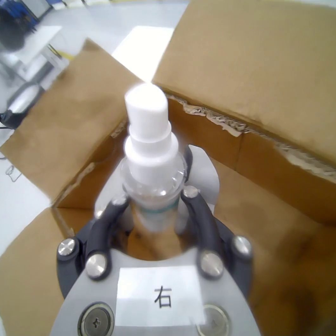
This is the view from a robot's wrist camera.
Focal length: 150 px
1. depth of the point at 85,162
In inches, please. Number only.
8.5
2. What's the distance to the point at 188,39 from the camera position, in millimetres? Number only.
183
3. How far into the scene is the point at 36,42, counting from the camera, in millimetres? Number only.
1518
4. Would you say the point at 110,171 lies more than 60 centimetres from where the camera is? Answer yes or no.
No.
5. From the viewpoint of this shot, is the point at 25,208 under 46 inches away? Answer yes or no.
No.
